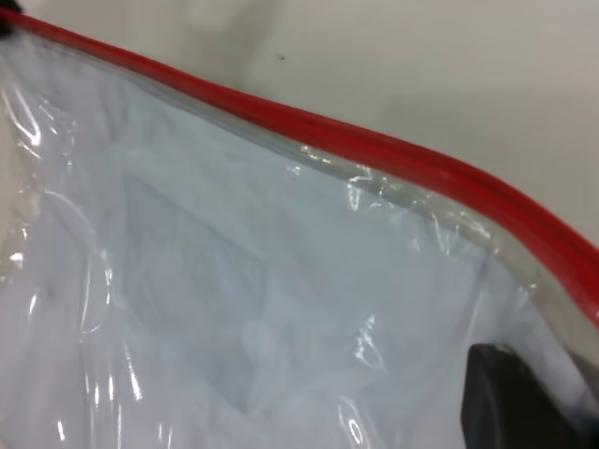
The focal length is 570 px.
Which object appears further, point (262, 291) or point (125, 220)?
point (125, 220)

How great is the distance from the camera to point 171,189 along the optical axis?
0.328 meters

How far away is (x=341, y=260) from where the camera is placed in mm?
266

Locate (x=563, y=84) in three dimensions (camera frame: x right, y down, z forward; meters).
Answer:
(0.109, -0.059, 0.232)

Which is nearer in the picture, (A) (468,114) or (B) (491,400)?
(B) (491,400)

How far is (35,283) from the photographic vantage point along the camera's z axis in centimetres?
34.4

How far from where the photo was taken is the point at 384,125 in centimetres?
26.4

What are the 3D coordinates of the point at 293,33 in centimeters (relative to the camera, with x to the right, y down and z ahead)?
(0.0, -10.5, 30.7)

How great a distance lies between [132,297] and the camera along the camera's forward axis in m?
0.314

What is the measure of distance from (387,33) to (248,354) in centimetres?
17.0

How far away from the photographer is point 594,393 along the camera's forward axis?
4.11 inches

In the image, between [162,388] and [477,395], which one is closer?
[477,395]

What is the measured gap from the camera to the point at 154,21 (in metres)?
0.360

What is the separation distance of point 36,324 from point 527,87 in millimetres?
286

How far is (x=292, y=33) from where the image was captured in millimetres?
307

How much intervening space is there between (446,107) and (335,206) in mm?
67

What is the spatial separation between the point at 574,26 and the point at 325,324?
165mm
